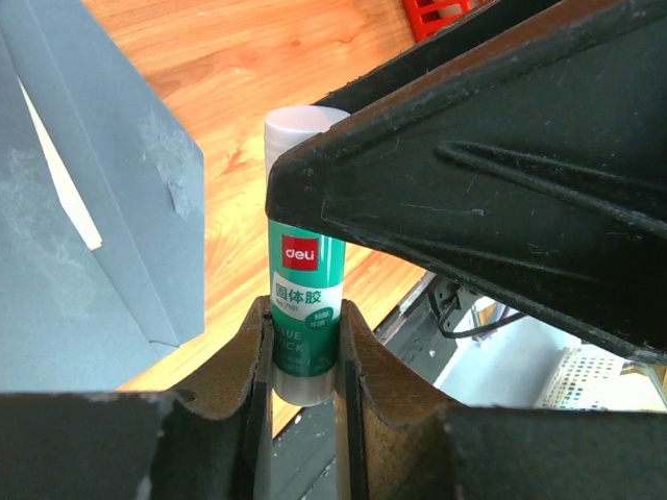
* **sensor-to-pixel (48, 373) distance:** 23.2cm
* **d(pixel (314, 279), pixel (381, 60)):** 36.6cm
* **pixel (666, 207) depth value:** 7.7cm
* **farther from viewpoint pixel (310, 413) vs pixel (314, 279):** Pixel (310, 413)
* **far object pixel (353, 94) vs pixel (323, 75):** Pixel (323, 75)
* **pixel (381, 60) depth:** 42.2cm
